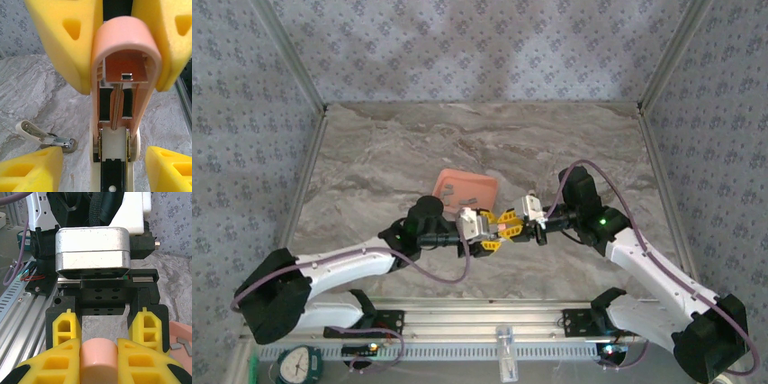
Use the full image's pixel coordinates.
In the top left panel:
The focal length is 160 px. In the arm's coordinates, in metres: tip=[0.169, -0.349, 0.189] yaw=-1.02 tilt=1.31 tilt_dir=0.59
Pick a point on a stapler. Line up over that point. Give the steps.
Stapler: at (125, 40)
Going straight down, the gripper lands at: (103, 155)
Error right in the image ≈ 0.019 m
Error up in the image ≈ -0.007 m (as if seen from straight overhead; perspective puts the point's pixel above the landing spot)
Image right, in the arm's axes = (cos(yaw), sin(yaw)) = (cos(-1.02), sin(-1.02)) = (0.523, -0.852)
Image up, in the arm's axes = (-sin(yaw), cos(yaw)) = (0.852, 0.523)
Move = error right * image right + error up * image up = 0.019 * (0.523, -0.852) + (-0.007) * (0.852, 0.523) = (0.004, -0.020) m
Target = tip + move = (0.169, -0.349) + (0.004, -0.020) = (0.173, -0.369) m
Length of the move = sqrt(0.004^2 + (-0.020)^2) = 0.02040 m
Lined up before the move (within 0.02 m)? 0.02040 >= 0.02, so no
